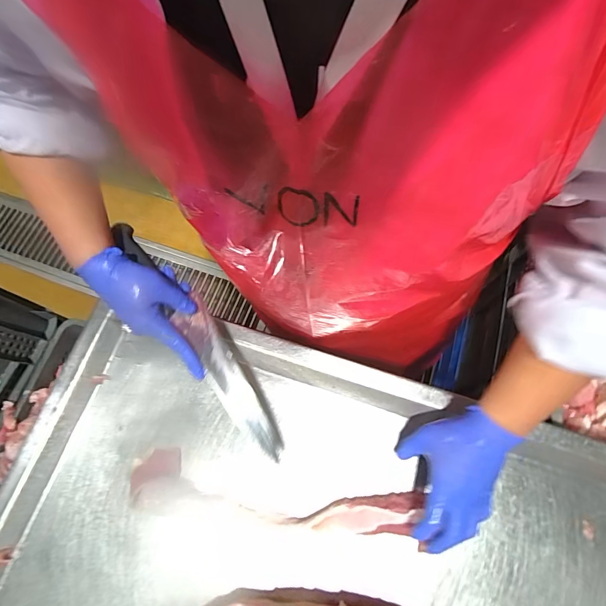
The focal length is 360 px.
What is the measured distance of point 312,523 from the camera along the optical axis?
0.445 meters

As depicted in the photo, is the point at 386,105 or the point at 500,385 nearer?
the point at 386,105

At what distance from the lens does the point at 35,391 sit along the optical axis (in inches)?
34.44

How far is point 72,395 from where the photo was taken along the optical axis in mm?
511

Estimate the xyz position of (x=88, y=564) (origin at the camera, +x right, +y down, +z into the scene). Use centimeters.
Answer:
(-27.6, 33.9, 45.8)

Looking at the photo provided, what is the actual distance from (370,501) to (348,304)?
27.5cm

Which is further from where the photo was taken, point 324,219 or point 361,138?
point 324,219

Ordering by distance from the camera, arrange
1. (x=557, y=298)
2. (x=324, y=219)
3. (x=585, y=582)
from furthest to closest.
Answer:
(x=585, y=582) → (x=557, y=298) → (x=324, y=219)

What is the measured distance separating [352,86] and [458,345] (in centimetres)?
107.7

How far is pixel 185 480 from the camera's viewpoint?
48.3 centimetres

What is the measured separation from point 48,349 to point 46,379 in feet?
0.248

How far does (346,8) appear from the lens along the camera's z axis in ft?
0.537

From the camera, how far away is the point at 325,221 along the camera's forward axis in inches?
9.90

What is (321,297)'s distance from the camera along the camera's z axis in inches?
13.88

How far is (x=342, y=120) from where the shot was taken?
0.201 m

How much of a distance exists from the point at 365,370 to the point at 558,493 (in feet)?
0.960

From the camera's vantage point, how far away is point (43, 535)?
46.6 centimetres

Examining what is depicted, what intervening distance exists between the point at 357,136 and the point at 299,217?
2.69 inches

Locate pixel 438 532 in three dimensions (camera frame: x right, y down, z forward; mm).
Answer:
(155, 260, 399)

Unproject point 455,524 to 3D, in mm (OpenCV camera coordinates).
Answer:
(174, 252, 401)

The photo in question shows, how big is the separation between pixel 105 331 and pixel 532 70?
567 mm

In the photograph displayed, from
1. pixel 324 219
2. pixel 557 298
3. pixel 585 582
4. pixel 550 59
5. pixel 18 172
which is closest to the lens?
pixel 550 59

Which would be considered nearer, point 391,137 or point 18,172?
point 391,137
